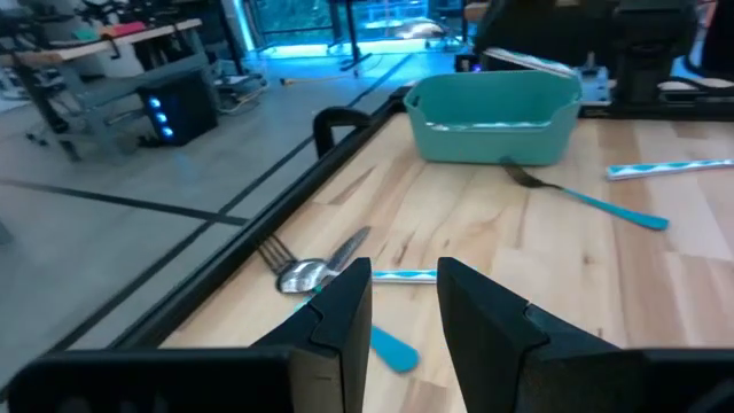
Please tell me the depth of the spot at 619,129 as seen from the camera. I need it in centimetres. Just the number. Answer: 49.4
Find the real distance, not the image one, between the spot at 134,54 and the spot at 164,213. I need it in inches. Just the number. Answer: 62.1
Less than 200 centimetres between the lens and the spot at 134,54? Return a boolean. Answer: false
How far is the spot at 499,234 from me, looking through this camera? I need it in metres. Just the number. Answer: 0.350
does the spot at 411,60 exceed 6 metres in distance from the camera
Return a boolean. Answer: false
